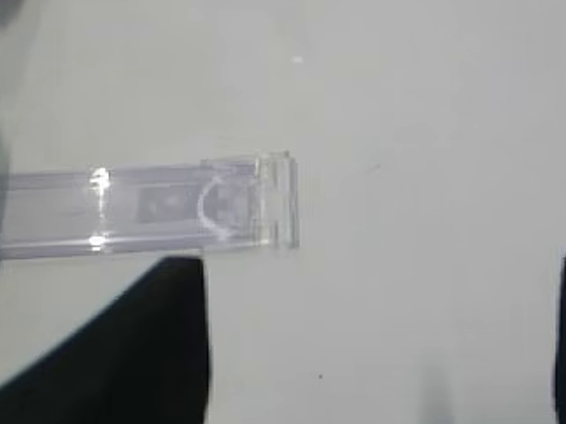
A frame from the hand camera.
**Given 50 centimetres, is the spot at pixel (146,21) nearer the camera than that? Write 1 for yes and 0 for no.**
1

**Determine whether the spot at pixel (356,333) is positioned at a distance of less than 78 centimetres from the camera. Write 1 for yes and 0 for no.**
1

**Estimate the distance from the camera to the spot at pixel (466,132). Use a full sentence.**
In camera coordinates, the spot at pixel (466,132) has a depth of 35.4 centimetres.

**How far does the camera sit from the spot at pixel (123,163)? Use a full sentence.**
The distance between the lens and the spot at pixel (123,163) is 35.6 centimetres.

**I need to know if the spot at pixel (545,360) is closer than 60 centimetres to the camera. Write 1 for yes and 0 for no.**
1

